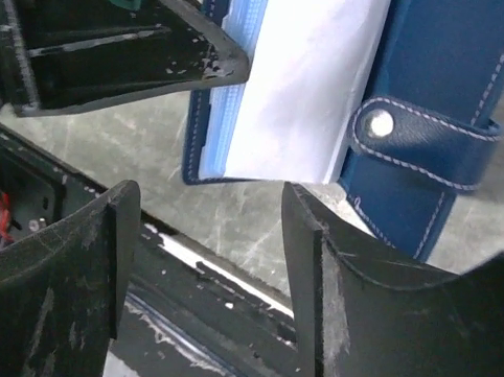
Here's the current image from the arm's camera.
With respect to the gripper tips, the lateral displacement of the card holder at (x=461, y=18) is 8.0 centimetres to the right.
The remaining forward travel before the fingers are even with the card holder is 4.0 centimetres.
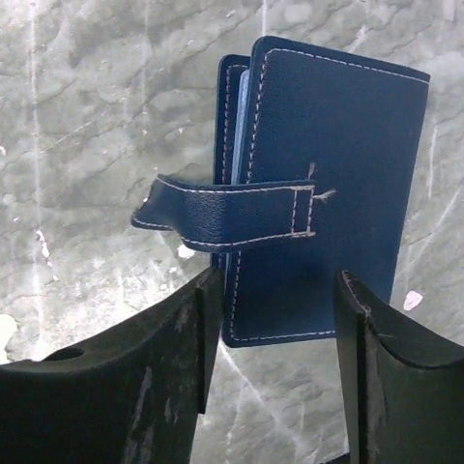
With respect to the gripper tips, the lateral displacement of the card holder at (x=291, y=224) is 0.5 centimetres to the right.
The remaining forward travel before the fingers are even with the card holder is 1.0 centimetres.
